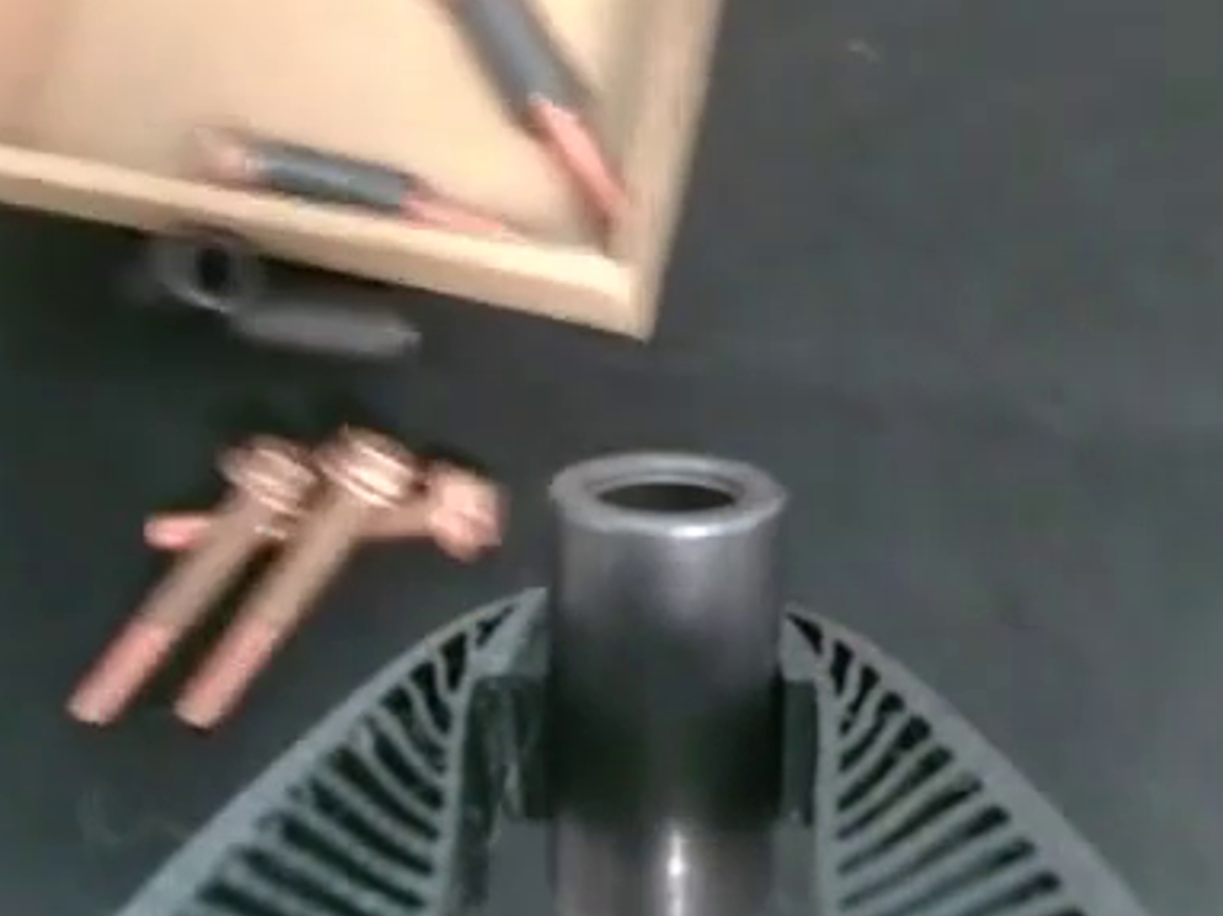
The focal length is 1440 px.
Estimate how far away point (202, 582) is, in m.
0.315
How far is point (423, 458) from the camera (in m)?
0.326
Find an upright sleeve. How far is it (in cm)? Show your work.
Position in the image: (665, 547)
Opposite edges: (551, 697), (780, 700)
Size in pixels = sqrt((780 - 551)^2 + (700 - 697)^2) = 229 px
True size: about 2.0 cm
Distance from the camera = focal length * true size / size in pixels = 1440 * 2.0 / 229 = 12.6 cm
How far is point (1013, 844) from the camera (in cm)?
10.1
